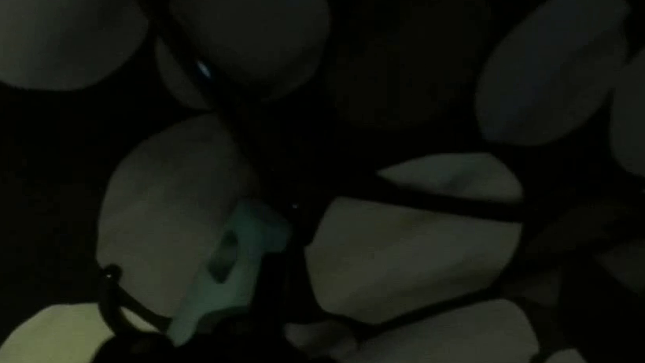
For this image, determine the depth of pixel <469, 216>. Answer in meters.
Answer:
It's about 0.213 metres away.
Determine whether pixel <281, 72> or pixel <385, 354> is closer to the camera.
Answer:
Pixel <281, 72> is nearer.
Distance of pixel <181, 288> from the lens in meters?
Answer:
About 0.221 metres.
